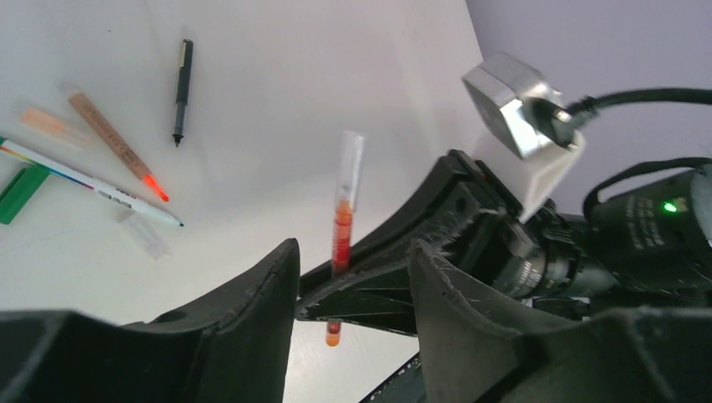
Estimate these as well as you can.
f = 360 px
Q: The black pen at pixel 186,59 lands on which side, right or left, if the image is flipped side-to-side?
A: right
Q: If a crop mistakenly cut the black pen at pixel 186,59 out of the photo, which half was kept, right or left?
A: right
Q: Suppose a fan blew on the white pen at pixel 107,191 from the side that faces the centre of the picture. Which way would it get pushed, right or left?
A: left
